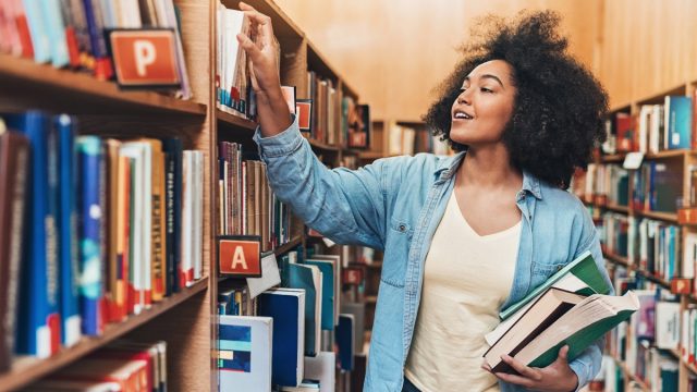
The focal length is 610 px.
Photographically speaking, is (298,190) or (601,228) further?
(601,228)

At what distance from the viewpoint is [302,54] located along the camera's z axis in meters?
2.10

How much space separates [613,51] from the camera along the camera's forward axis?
5129 mm

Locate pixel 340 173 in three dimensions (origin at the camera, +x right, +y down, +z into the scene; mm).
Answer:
(-21, -56, 1547)

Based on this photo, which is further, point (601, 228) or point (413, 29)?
point (413, 29)

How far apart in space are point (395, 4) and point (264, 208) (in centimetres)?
413

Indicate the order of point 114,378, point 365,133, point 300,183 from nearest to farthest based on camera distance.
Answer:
point 114,378 < point 300,183 < point 365,133

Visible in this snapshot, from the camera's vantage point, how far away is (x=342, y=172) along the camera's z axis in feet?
5.12

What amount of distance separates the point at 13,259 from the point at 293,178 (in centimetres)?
77

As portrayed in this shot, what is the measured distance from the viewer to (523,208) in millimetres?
1503

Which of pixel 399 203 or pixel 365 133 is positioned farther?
pixel 365 133

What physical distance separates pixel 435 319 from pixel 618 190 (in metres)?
3.18

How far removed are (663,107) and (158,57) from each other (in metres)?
3.22

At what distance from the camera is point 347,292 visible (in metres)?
3.74

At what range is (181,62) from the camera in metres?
0.99

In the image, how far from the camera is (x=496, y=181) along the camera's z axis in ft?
5.17

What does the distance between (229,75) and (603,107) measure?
1.05 m

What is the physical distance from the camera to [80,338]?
776mm

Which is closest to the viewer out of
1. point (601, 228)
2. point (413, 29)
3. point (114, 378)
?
point (114, 378)

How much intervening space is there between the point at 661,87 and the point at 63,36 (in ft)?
13.2

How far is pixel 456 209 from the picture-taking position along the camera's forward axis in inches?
59.9

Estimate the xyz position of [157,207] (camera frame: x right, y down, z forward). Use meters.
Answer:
(-0.31, 0.02, 0.98)

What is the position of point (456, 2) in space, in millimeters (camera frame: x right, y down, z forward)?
(946, -1687, 5363)
